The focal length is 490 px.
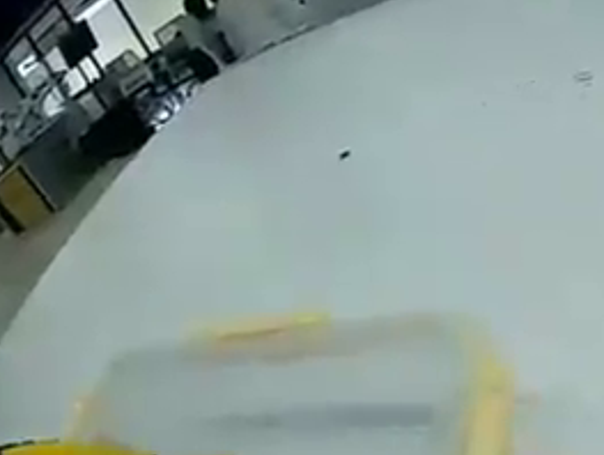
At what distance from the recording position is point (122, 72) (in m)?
4.945

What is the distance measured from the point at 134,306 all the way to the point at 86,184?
470.5 centimetres

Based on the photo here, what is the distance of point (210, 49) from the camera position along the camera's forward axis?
7.453 feet

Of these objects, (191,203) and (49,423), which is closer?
(49,423)

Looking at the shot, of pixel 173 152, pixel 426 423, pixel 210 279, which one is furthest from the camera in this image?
pixel 173 152

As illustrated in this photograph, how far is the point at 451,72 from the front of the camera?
44.0 centimetres

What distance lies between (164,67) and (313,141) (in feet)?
16.278

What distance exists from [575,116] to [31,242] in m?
4.801

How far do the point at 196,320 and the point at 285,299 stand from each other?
79mm

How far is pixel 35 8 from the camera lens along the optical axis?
494.1 cm

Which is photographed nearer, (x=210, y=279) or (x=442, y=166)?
(x=442, y=166)

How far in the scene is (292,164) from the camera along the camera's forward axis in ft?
1.478

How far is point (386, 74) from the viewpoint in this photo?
51.9 cm

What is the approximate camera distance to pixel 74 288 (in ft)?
1.713

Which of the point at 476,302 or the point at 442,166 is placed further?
the point at 442,166

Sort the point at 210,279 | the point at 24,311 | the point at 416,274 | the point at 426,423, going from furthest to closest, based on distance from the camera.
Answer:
the point at 24,311
the point at 210,279
the point at 416,274
the point at 426,423

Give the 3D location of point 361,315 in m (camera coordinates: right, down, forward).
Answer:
(0.032, 0.048, 0.254)

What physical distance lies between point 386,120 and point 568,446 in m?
0.331

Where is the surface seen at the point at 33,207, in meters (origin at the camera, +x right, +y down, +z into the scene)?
(-2.797, -0.210, 4.447)

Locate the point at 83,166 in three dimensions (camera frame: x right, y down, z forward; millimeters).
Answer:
(-2338, -644, 4750)

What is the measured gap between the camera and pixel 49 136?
4.477 metres

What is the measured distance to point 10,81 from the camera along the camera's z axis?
5123 millimetres

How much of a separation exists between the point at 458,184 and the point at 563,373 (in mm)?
156
